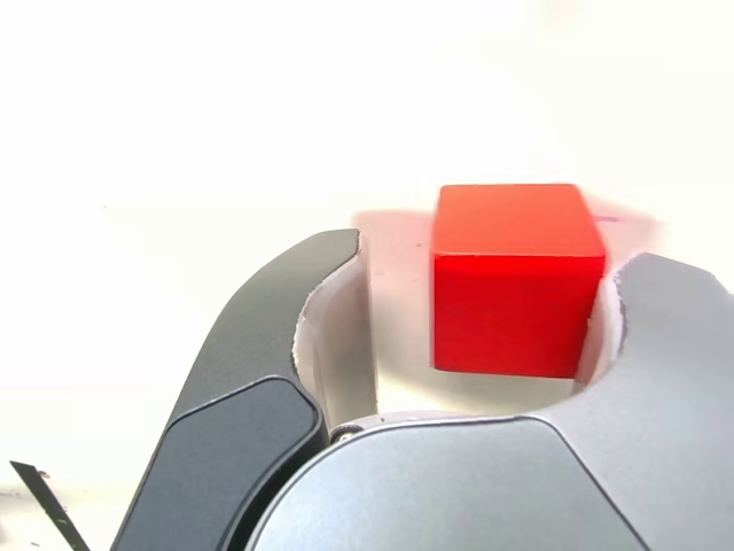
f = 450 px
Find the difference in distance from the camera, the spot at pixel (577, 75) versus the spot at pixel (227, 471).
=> 0.056 metres.
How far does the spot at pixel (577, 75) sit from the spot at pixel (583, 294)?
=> 0.062 metres.
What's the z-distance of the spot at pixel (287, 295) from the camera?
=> 0.091 metres.
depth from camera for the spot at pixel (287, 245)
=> 0.164 metres.
